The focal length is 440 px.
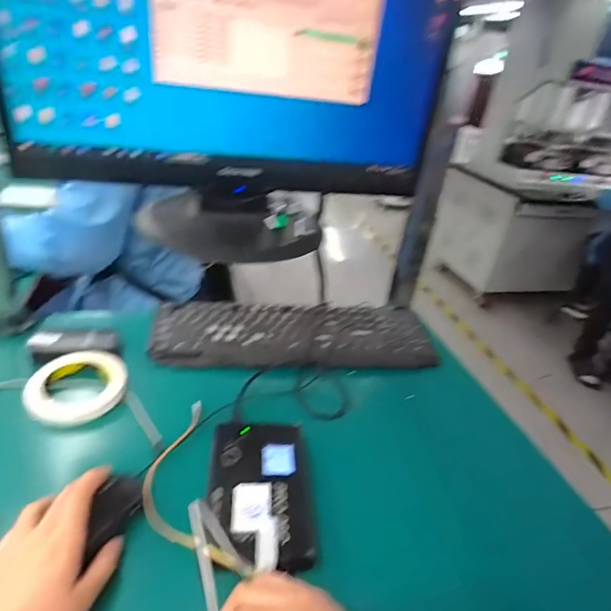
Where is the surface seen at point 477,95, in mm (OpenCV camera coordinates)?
(975, -1189, 2460)

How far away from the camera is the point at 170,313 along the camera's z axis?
0.672m

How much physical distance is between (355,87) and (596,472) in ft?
5.484

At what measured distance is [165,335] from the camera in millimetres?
629

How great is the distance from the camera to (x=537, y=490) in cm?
48.0

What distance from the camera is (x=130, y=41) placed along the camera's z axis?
1.456 feet

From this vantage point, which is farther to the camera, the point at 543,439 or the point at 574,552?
the point at 543,439

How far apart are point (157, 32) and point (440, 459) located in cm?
57.6

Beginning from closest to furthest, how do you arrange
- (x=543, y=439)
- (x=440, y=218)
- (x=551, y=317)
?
(x=543, y=439), (x=551, y=317), (x=440, y=218)

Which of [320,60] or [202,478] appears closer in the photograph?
[202,478]

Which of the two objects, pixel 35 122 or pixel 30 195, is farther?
pixel 30 195

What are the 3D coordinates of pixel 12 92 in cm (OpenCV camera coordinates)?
(-29.8, -21.6, 44.1)

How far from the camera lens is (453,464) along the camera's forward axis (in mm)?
529

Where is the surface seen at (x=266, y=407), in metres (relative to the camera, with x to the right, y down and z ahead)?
(-0.049, 0.128, 0.544)

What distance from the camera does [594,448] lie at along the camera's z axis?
5.842ft

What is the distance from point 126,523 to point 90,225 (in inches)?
21.72

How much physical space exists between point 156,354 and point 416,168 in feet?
1.444

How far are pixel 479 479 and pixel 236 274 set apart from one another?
1.594 meters

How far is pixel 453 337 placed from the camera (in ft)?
6.872

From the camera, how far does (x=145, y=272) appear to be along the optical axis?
3.360ft

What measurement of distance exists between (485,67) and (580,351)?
1.560 metres

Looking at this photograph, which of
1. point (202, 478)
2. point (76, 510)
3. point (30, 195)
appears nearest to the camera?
point (76, 510)

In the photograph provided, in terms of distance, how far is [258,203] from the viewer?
605 millimetres
